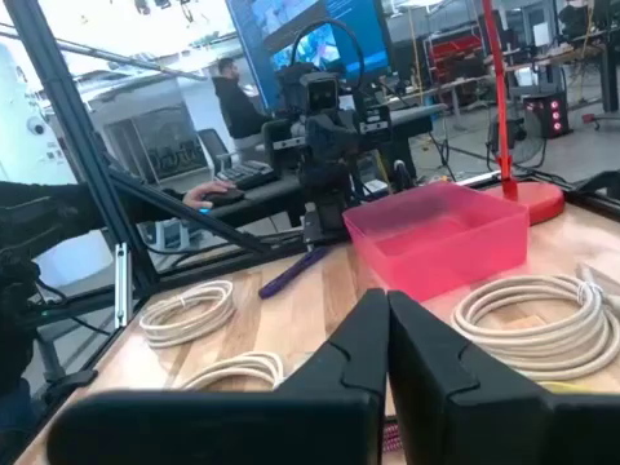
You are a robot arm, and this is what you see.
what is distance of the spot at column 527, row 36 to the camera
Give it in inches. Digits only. 172
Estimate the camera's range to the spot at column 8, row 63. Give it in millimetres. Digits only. 3443
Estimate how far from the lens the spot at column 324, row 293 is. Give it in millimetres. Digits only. 568
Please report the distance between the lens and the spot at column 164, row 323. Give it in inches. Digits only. 25
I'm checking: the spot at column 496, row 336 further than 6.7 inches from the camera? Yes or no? Yes.
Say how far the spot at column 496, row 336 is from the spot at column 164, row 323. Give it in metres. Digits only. 0.47
